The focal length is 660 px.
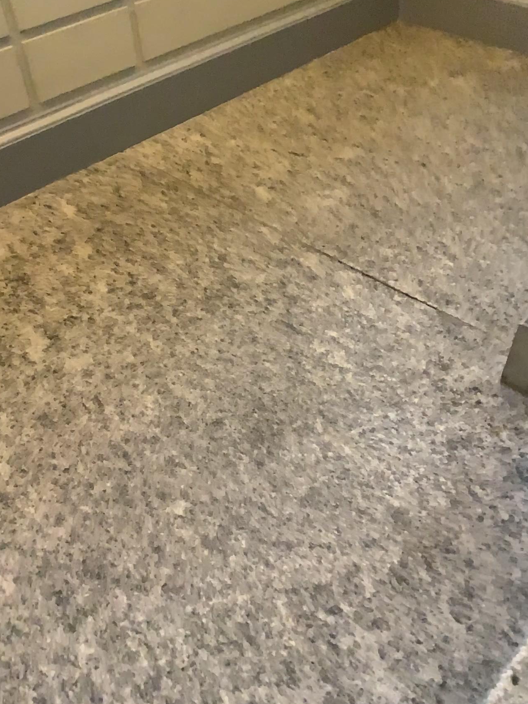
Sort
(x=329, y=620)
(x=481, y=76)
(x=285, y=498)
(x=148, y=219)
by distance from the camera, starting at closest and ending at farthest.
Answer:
(x=329, y=620)
(x=285, y=498)
(x=148, y=219)
(x=481, y=76)

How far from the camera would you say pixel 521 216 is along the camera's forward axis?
281 centimetres

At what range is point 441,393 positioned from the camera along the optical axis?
6.95 ft

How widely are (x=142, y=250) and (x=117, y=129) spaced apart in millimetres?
892

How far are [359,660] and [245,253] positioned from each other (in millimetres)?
1639

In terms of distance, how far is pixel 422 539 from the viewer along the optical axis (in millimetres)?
1745

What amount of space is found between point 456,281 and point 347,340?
0.54 m

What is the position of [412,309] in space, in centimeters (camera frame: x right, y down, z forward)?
(55, -16, 242)

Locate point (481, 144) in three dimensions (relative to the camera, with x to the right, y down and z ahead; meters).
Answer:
(1.08, -1.03, 3.29)

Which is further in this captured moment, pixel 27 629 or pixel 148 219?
pixel 148 219

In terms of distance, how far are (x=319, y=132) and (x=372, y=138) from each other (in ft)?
0.91

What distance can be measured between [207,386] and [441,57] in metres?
3.00

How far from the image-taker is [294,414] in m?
2.07

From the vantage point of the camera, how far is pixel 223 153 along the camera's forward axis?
130 inches

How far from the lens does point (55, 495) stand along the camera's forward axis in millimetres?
1887

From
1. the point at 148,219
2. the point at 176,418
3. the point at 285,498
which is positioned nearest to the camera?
the point at 285,498

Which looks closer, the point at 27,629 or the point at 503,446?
the point at 27,629

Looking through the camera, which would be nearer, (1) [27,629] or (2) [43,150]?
(1) [27,629]

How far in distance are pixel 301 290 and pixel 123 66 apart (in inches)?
60.9

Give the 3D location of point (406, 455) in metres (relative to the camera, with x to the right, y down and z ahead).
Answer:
(0.42, 0.31, 1.95)

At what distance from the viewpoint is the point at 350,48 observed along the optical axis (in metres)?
4.21

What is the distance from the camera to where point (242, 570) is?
1703 mm

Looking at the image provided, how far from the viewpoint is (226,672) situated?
152 cm
